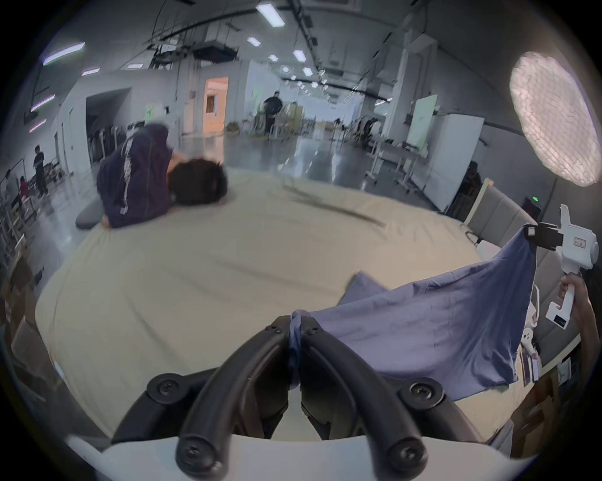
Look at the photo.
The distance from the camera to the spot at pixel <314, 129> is 563.0 cm.
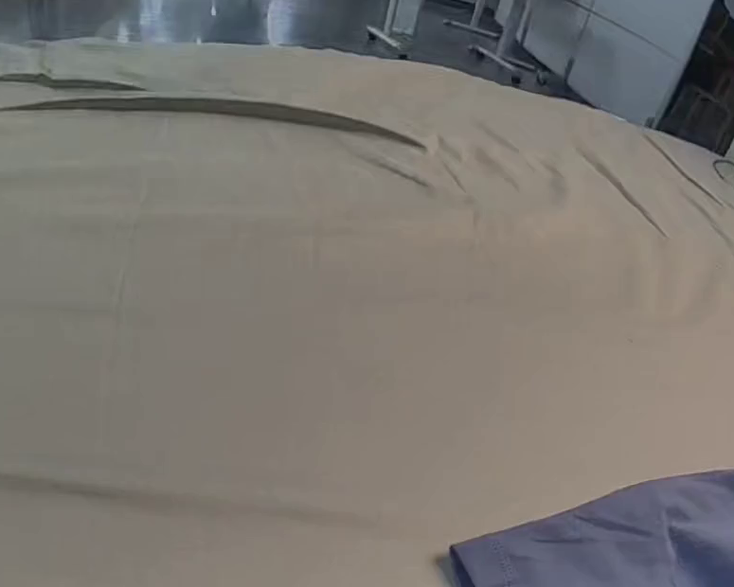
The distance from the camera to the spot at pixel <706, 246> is 54.4 cm.
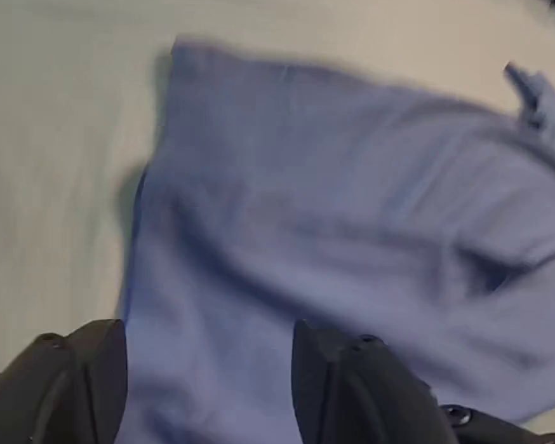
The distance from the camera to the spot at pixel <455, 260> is 25.1 cm.
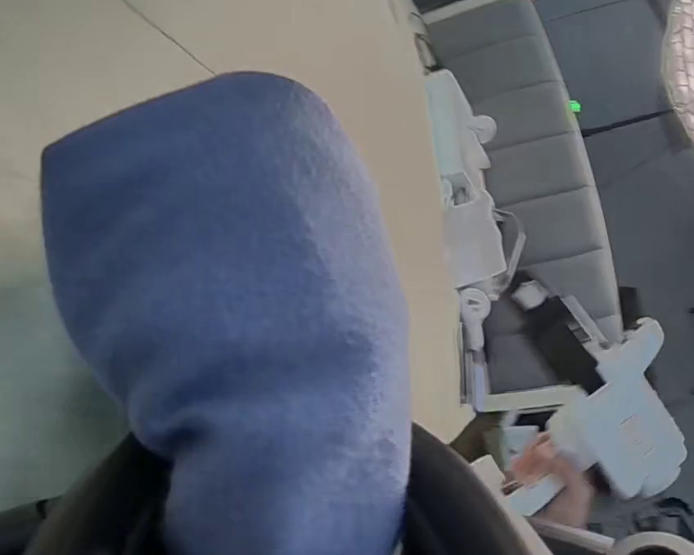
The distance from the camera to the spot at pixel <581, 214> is 109.3 cm.
